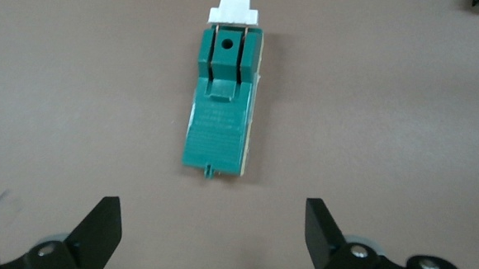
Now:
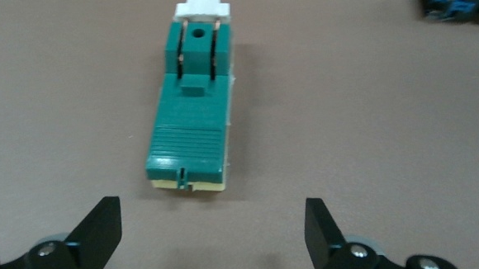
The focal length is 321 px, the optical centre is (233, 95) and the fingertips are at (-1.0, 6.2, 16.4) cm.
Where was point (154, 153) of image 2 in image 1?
[187, 150]
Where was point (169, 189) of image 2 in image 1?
[200, 170]
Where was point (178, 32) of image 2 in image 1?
[211, 37]
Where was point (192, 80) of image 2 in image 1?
[221, 86]
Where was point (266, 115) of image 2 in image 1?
[287, 110]
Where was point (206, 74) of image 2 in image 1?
[233, 80]
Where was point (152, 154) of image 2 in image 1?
[185, 152]
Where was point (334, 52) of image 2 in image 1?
[363, 46]
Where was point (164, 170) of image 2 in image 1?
[194, 165]
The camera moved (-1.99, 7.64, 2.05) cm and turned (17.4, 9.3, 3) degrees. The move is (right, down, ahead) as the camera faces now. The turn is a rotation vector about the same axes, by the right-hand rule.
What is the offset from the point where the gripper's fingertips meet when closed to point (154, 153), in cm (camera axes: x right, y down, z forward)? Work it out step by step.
Same point in image 1: (187, 150)
Lens distortion: small
With the camera's turn undone = (187, 150) rotated by (-17.4, -9.3, -3) degrees = (130, 269)
Parallax in y = 269 - 153 = 116 px
Pixels from centre = 269 - 95 = 174 px
Depth = (focal length * move down - pixels from centre * move ahead) / parallax = (321 * 7.64 - 174 * 2.05) / 116 = (2452.44 - 356.7) / 116 = 2095.74 / 116 = 18.1 cm
Right of the camera = (x - centre x) * depth / focal length = (154 - 233) * 18.1 / 321 = -4.5 cm
Down from the camera = (y - centre y) * depth / focal length = (153 - 95) * 18.1 / 321 = 3.3 cm
From the fingertips = (right, down, depth) - fingertips = (-4.5, 3.3, 18.1) - (-1.0, 6.2, 16.4) = (-3.5, -2.9, 1.7) cm
Would the fingertips close on that exact spot? no
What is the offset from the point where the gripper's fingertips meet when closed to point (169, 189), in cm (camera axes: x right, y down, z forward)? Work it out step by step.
Same point in image 1: (200, 170)
Lens distortion: small
With the camera's turn undone = (200, 170) rotated by (-17.4, -9.3, -3) degrees = (145, 293)
Parallax in y = 293 - 189 = 104 px
Pixels from centre = 293 - 95 = 198 px
Depth = (focal length * move down - pixels from centre * move ahead) / parallax = (321 * 7.64 - 198 * 2.05) / 104 = (2452.44 - 405.9) / 104 = 2046.54 / 104 = 19.7 cm
Right of the camera = (x - centre x) * depth / focal length = (169 - 233) * 19.7 / 321 = -3.9 cm
Down from the camera = (y - centre y) * depth / focal length = (189 - 95) * 19.7 / 321 = 5.8 cm
From the fingertips = (right, down, depth) - fingertips = (-3.9, 5.8, 19.7) - (-1.0, 6.2, 16.4) = (-2.9, -0.4, 3.3) cm
Would the fingertips close on that exact spot? no
